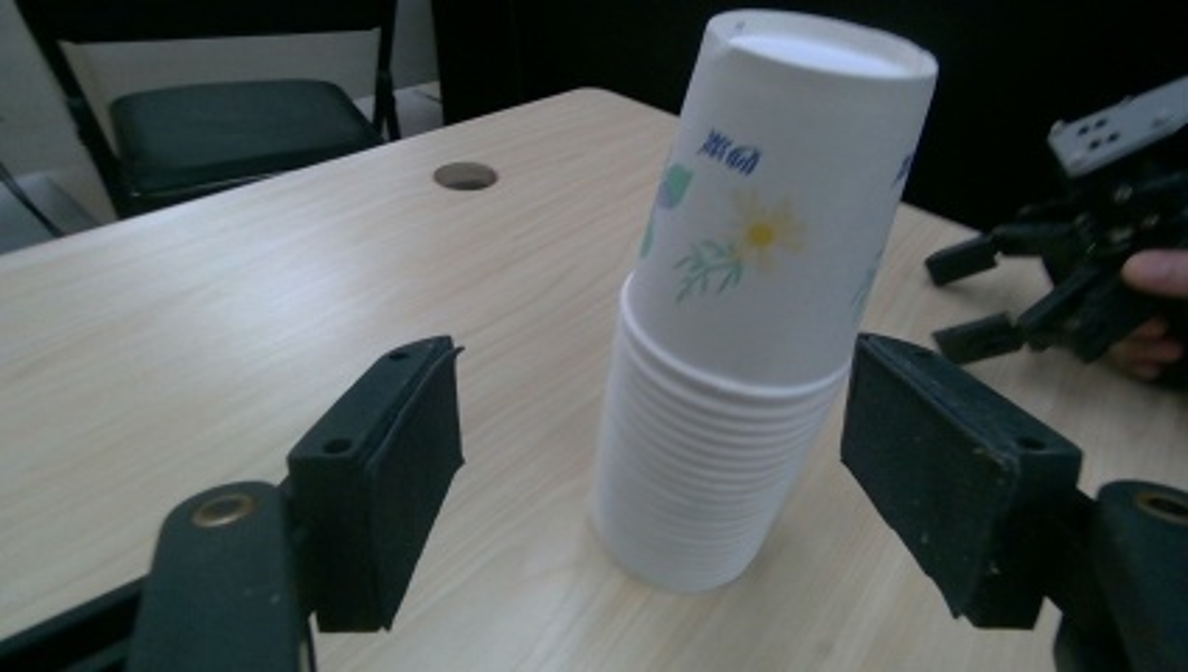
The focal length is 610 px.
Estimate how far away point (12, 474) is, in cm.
23.9
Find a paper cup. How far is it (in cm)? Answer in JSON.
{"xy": [811, 88], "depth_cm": 12.2}
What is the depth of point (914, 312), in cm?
39.1
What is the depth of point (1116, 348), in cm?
35.7
